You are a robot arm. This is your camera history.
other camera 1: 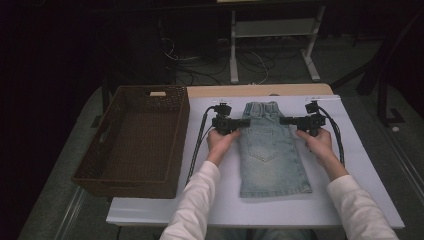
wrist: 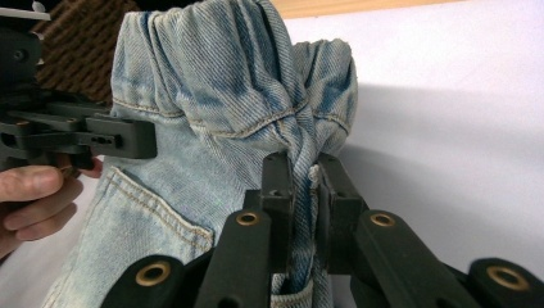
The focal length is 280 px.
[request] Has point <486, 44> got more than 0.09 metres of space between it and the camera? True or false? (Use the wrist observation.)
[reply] true
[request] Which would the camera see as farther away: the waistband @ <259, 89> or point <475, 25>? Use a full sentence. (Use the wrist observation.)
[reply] In terms of distance to the camera, between the waistband @ <259, 89> and point <475, 25> the larger belongs to point <475, 25>.
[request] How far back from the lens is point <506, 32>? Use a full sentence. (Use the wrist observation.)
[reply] Point <506, 32> has a depth from the camera of 0.163 metres.
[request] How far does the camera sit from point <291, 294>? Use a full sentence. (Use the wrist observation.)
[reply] The camera is separated from point <291, 294> by 0.084 metres.
